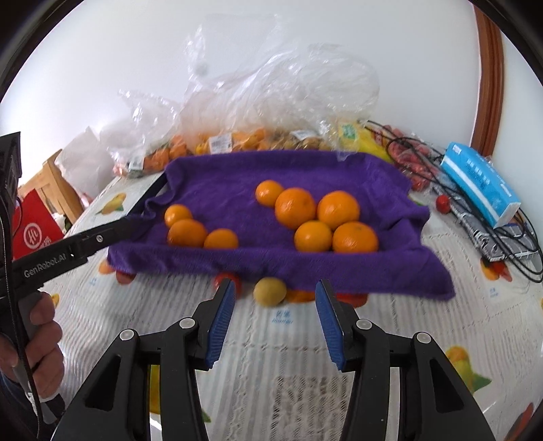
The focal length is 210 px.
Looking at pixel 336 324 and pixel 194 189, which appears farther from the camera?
pixel 194 189

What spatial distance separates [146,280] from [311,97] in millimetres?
333

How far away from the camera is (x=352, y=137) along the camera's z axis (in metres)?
0.319

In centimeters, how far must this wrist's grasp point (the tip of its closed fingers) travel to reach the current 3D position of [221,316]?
5.1

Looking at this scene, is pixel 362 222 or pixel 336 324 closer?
pixel 336 324

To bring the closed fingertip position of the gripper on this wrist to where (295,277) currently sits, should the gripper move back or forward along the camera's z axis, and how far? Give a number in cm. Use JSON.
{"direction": "forward", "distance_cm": 3.9}

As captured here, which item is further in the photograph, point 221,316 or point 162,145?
point 162,145

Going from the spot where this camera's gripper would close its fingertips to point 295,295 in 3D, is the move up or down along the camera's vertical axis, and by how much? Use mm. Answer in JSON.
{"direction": "down", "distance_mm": 20}

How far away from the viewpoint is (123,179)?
390 mm

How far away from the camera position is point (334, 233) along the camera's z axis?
18.2 cm

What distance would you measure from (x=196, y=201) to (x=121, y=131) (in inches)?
9.64

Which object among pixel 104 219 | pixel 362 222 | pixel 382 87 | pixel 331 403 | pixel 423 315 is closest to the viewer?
pixel 331 403

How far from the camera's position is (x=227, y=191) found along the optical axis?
0.290m

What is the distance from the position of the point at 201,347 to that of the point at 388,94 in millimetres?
533

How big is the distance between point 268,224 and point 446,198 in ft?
0.854

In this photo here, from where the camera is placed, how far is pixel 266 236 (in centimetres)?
22.1

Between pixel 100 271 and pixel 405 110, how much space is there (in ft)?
2.151

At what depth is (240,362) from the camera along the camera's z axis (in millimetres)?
133

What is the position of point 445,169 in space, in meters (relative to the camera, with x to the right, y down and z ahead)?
(0.302, -0.109, 0.266)

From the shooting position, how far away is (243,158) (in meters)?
0.315

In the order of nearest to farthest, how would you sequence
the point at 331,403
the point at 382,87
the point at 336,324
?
the point at 336,324, the point at 331,403, the point at 382,87

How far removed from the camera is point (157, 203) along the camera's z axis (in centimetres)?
26.2

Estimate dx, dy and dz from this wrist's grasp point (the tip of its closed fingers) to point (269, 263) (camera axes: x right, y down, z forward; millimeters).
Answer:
(-5, -11, 34)

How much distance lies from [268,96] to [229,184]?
0.513 feet

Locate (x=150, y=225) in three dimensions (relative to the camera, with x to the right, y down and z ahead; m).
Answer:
(-0.167, -0.007, 0.245)

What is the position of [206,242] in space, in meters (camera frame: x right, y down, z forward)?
(-0.063, 0.011, 0.185)

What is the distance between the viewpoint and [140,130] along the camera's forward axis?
0.945 feet
